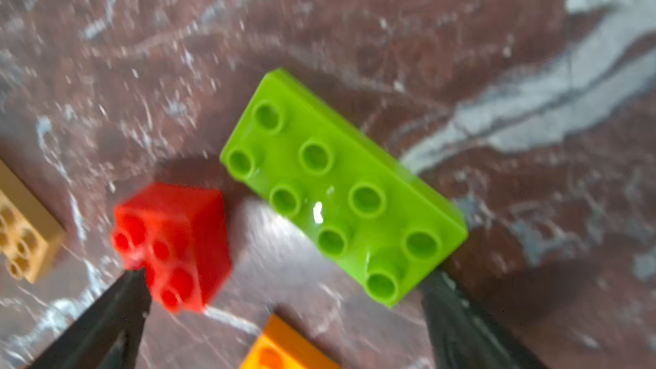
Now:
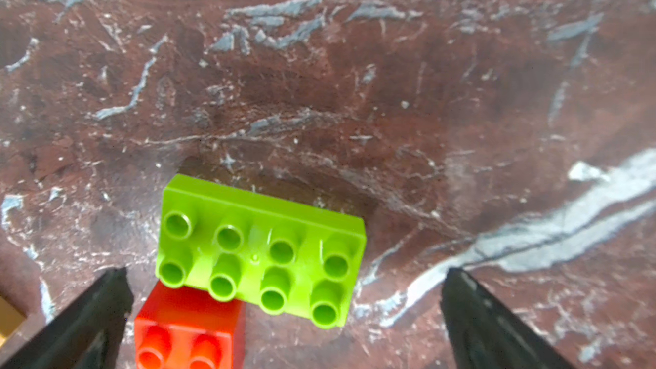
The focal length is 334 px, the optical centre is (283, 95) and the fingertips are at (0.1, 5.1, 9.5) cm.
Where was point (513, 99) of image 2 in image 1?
out of view
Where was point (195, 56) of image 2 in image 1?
out of view
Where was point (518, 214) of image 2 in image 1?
[504, 71]
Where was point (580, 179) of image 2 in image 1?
[584, 8]
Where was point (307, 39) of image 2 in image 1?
out of view
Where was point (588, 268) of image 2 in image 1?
[622, 137]
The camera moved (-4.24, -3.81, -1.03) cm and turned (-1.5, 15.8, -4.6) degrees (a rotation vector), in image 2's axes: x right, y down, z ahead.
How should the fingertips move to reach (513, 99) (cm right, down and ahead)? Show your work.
In image 1: out of view, so can't triangulate
Depth by eye ~ 9.5 cm
Right of the camera = (x - centre x) * depth / focal length = (513 - 283) * 9.5 / 334 = 6.5 cm
Down from the camera = (y - centre y) * depth / focal length = (99 - 95) * 9.5 / 334 = 0.1 cm
From the fingertips = (right, down, depth) - fingertips = (6.5, 0.1, 9.5) - (0.1, 5.1, 9.5) = (6.4, -5.0, 0.0) cm
Is that point where the fingertips would close? no
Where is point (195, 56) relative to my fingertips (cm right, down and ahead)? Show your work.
In image 1: out of view, so can't triangulate
Depth by eye ~ 10.3 cm
Right of the camera = (x - centre x) * depth / focal length = (195 - 283) * 10.3 / 334 = -2.7 cm
Down from the camera = (y - centre y) * depth / focal length = (56 - 95) * 10.3 / 334 = -1.2 cm
From the fingertips = (right, down, depth) - fingertips = (-2.7, -1.2, 10.3) - (0.1, 5.1, 9.5) = (-2.8, -6.3, 0.8) cm
Is that point where the fingertips would close? no
